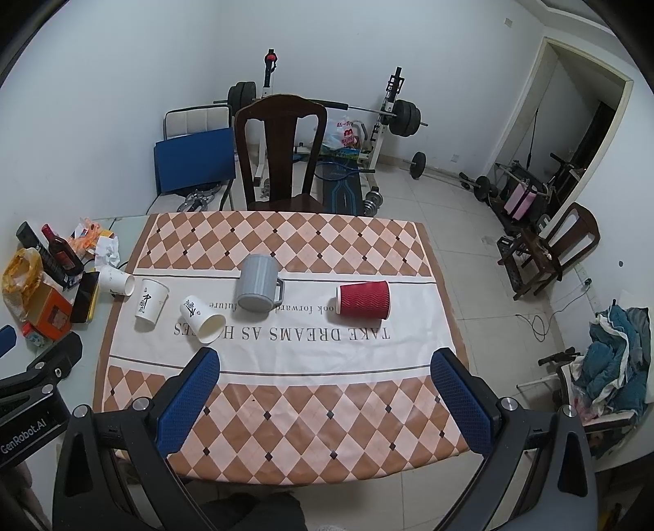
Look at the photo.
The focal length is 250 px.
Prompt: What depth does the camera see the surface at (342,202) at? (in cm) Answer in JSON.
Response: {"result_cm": 171.9}

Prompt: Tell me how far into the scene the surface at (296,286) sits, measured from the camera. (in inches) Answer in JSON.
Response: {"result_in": 23.1}

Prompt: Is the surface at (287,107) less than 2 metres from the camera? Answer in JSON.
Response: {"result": true}

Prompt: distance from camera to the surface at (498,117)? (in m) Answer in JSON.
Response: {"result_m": 1.824}

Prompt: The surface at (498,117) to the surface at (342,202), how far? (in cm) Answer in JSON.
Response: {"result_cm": 213.8}

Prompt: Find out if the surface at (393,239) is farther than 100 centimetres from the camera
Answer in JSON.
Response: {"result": false}

